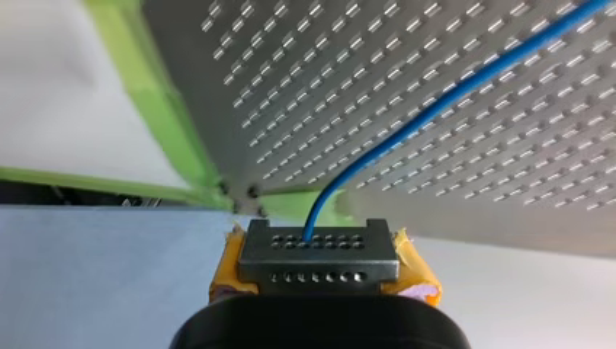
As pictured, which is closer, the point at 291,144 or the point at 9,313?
the point at 291,144

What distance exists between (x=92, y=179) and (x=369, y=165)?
30.9 cm

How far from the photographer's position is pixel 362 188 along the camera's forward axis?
354mm

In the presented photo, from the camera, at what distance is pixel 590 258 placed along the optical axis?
35.6 cm

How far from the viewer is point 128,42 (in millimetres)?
293

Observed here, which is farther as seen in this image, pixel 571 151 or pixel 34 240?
pixel 34 240

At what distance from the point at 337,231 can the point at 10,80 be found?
368mm

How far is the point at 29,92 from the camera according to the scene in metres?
0.37

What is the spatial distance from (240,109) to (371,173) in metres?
0.11

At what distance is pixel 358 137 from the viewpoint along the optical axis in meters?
0.31

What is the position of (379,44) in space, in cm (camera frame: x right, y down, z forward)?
(3.9, -8.0, 24.6)

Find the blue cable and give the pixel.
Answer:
(452, 95)

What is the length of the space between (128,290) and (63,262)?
3.21 inches

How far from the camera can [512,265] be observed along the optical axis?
0.42 meters

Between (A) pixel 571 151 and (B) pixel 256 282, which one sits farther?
(A) pixel 571 151

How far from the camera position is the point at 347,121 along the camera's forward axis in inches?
11.75

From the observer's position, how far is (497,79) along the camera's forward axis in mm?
245

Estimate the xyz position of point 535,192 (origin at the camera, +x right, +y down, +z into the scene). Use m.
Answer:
(0.158, 0.004, 0.309)
